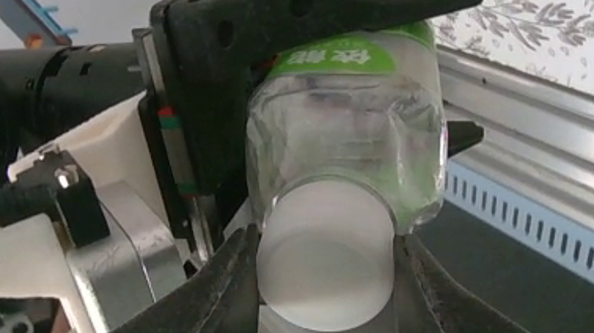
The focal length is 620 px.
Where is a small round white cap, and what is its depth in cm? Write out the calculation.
Position in the image: (322, 274)
Endpoints: (325, 181), (325, 332)
Span in pixels = 332 - 181 = 151 px
Real span ≈ 3.4 cm
Depth = focal length * real span / span in pixels = 620 * 3.4 / 151 = 14.0 cm
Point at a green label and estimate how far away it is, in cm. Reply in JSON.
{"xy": [337, 58], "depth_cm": 18.5}
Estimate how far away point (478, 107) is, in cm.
48.3
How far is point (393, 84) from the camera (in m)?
0.174
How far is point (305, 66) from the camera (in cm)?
18.3
